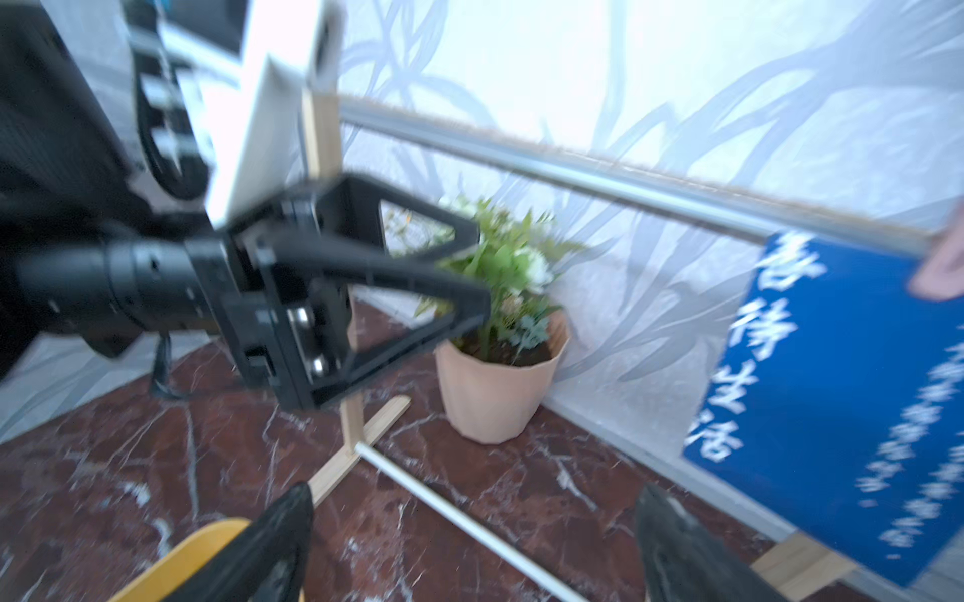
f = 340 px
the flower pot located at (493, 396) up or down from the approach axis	down
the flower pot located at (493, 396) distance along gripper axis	297mm
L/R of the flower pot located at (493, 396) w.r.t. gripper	right
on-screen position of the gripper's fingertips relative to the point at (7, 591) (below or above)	above
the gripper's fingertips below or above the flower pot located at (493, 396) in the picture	below
